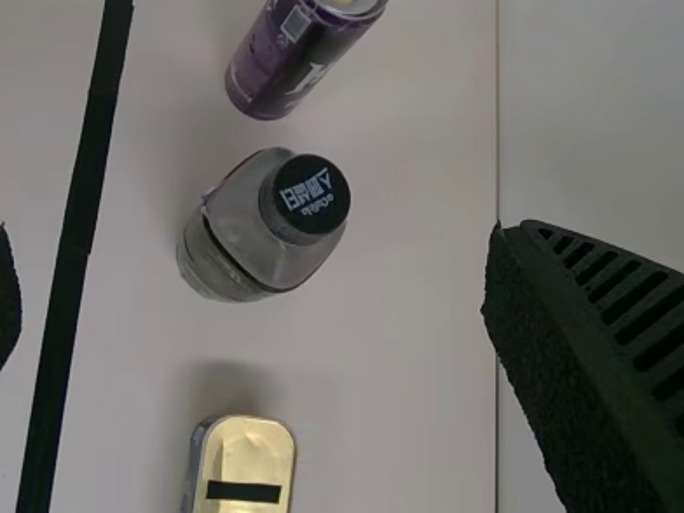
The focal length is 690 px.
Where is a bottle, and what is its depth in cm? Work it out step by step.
Location: (262, 231)
Edges: (221, 184), (311, 274)
Size in pixels = √((311 - 221)² + (274 - 184)²) = 127 px
Actual size ≈ 6.4 cm
Depth = focal length · actual size / size in pixels = 690 · 6.4 / 127 = 34.8 cm
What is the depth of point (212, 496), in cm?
37.8
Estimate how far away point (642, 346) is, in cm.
7.6
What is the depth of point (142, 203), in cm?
44.9
